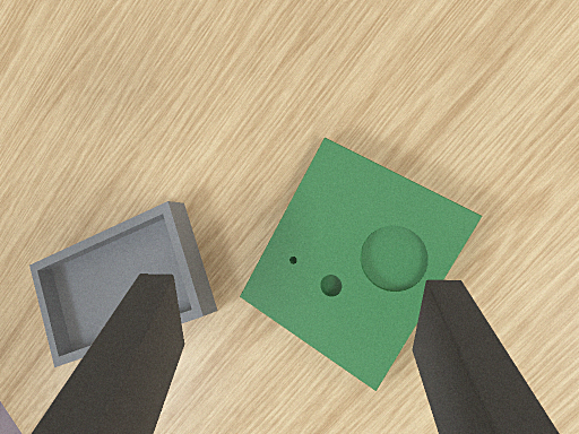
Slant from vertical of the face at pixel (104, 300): 90 deg
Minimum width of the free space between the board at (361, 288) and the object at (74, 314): 23 millimetres
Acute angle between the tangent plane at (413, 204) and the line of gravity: 90 deg
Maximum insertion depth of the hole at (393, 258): 4 millimetres
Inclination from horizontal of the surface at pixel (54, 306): 89 deg
